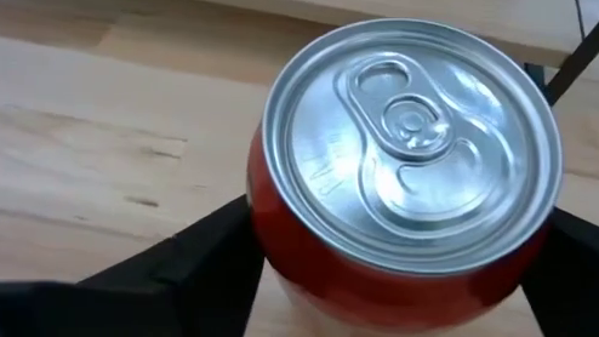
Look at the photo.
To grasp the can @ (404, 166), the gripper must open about 5.4 centimeters.
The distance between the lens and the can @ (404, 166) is 7.2 centimeters.
